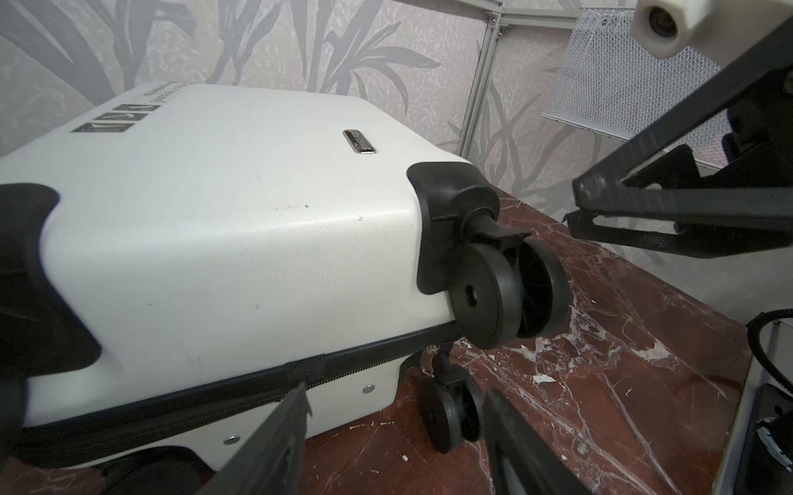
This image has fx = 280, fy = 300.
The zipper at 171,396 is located 128 millimeters from the end effector's fingertips.
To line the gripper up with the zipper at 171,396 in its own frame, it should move 115 millimeters to the left and 42 millimeters down.
